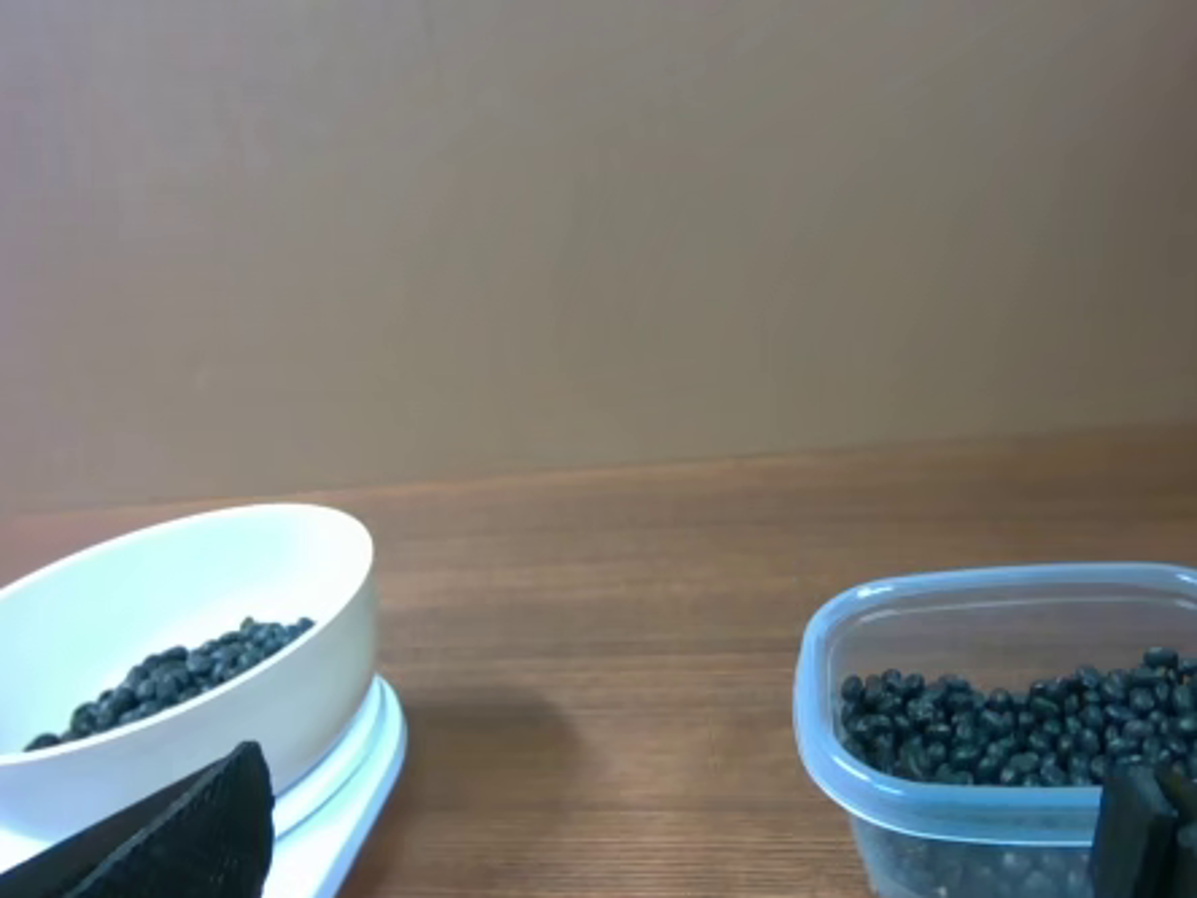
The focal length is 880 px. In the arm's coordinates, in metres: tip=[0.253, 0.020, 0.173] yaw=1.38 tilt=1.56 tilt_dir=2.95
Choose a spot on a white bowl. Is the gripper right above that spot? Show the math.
White bowl: at (157, 589)
Going straight down, the gripper lands: below the picture
Offset right in the picture ≈ -0.262 m
Offset up in the picture ≈ 0.265 m
Picture right, in the arm's axes = (cos(yaw), sin(yaw)) = (cos(1.38), sin(1.38)) = (0.190, 0.982)
Picture up, in the arm's axes = (-sin(yaw), cos(yaw)) = (-0.982, 0.190)
Move = offset right · picture right + offset up · picture up = -0.262 · (0.190, 0.982) + 0.265 · (-0.982, 0.190) = (-0.310, -0.207) m
Goal = tip + move = (0.253, 0.020) + (-0.310, -0.207) = (-0.057, -0.187) m
Distance to move = √((-0.310)² + (-0.207)²) = 0.373 m
Lined up (within 0.02 m)? 0.373 ≥ 0.02, so no
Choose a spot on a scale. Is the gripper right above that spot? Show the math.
Scale: at (332, 804)
Going straight down, the gripper lands: below the picture
Offset right in the picture ≈ -0.160 m
Offset up in the picture ≈ 0.176 m
Picture right, in the arm's axes = (cos(yaw), sin(yaw)) = (cos(1.38), sin(1.38)) = (0.190, 0.982)
Picture up, in the arm's axes = (-sin(yaw), cos(yaw)) = (-0.982, 0.190)
Move = offset right · picture right + offset up · picture up = -0.160 · (0.190, 0.982) + 0.176 · (-0.982, 0.190) = (-0.203, -0.124) m
Goal = tip + move = (0.253, 0.020) + (-0.203, -0.124) = (0.050, -0.104) m
Distance to move = √((-0.203)² + (-0.124)²) = 0.238 m
Lined up (within 0.02 m)? 0.238 ≥ 0.02, so no
